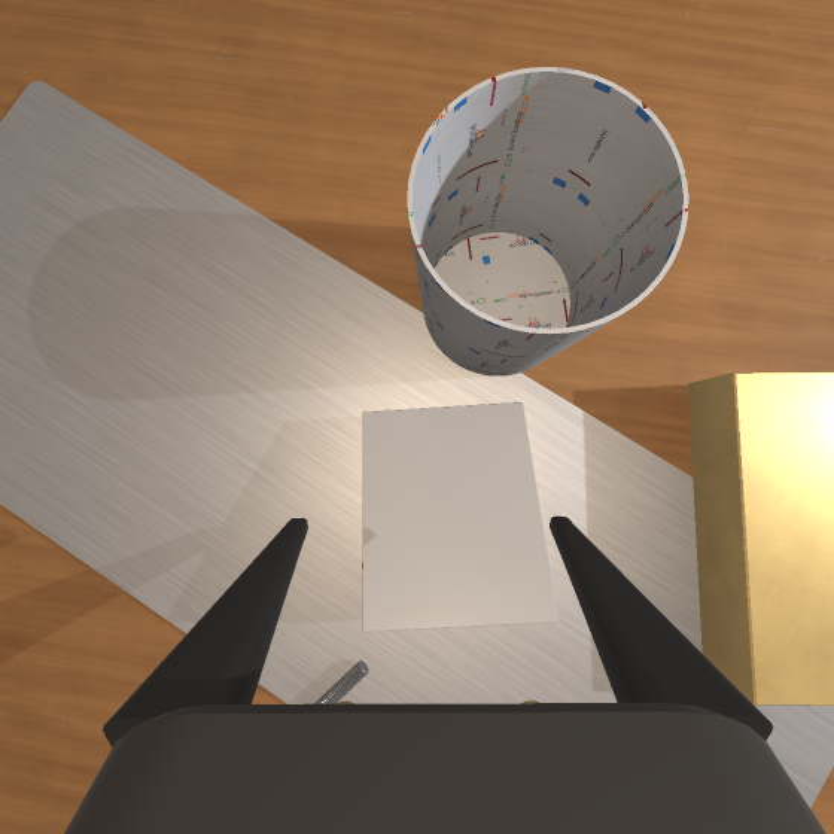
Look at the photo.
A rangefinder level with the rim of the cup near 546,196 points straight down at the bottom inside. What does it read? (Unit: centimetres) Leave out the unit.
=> 10
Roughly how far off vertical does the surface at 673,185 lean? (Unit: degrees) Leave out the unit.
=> 3
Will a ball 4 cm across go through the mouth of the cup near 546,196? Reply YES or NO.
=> YES
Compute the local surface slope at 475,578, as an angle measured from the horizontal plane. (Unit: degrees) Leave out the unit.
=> 19
